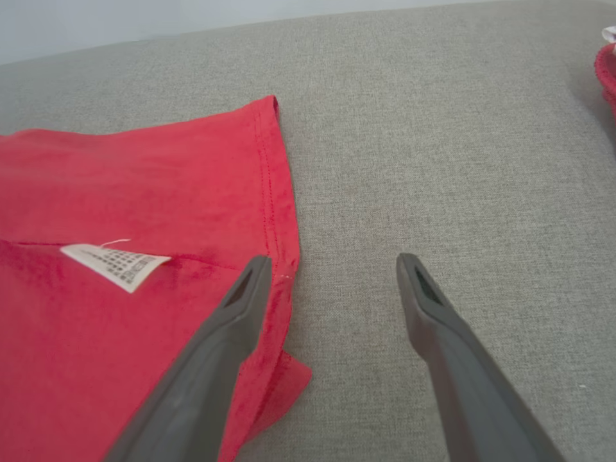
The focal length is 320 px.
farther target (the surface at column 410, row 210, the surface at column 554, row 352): The surface at column 410, row 210
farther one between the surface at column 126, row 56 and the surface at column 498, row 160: The surface at column 126, row 56
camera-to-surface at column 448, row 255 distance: 0.155 m
